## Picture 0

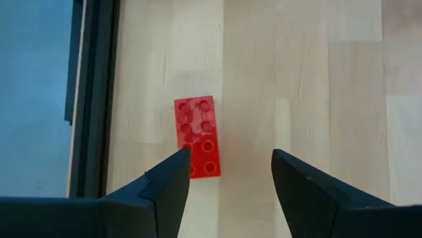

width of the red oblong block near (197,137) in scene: 3.1 centimetres
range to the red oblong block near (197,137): 16.8 centimetres
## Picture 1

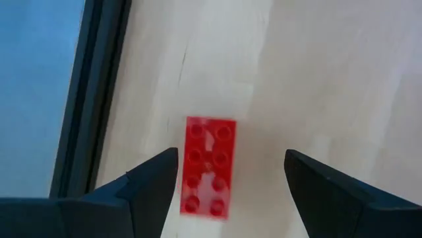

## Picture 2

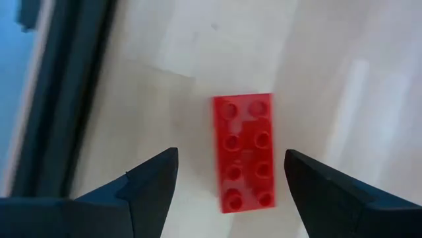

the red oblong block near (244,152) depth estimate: 11.5 centimetres
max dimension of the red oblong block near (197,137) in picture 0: 6.3 centimetres
